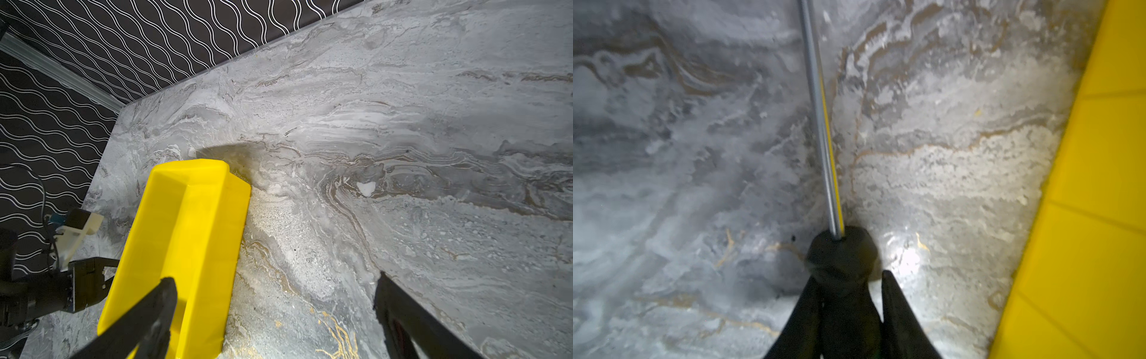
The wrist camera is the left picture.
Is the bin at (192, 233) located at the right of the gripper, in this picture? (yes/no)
no
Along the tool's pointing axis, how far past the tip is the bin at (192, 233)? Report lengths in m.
0.213 meters
